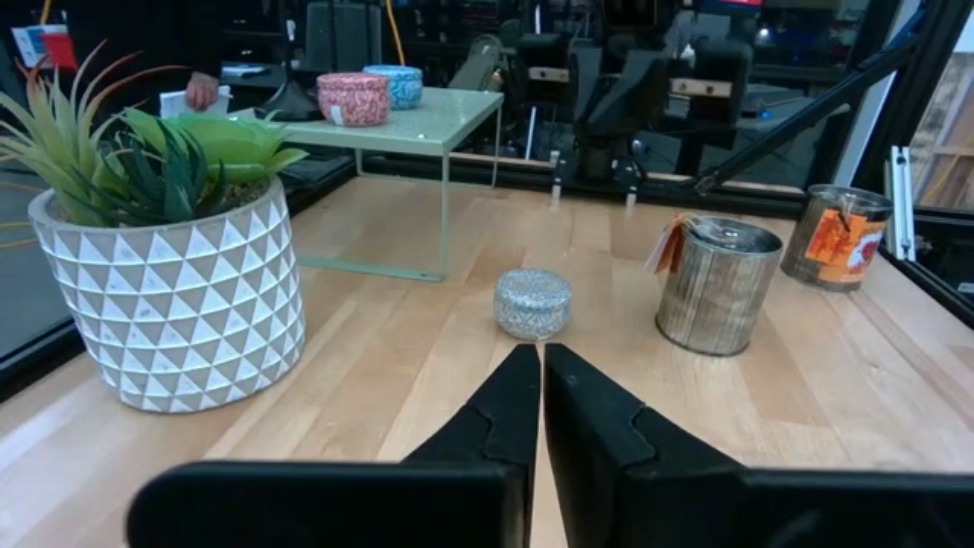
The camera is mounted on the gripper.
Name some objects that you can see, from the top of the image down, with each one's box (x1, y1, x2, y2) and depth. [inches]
1. green succulent plant: [0, 44, 177, 227], 9.4 in
2. blue patterned round tin: [364, 65, 423, 110], 20.3 in
3. red patterned round tin: [317, 73, 390, 126], 16.4 in
4. green succulent plant: [122, 108, 307, 187], 10.9 in
5. green succulent plant: [68, 122, 247, 227], 9.8 in
6. white geometric plant pot: [29, 180, 304, 413], 10.8 in
7. ribbed metal can: [781, 186, 893, 292], 18.2 in
8. ribbed metal can: [656, 216, 784, 356], 14.2 in
9. blue patterned round tin: [495, 268, 572, 341], 14.6 in

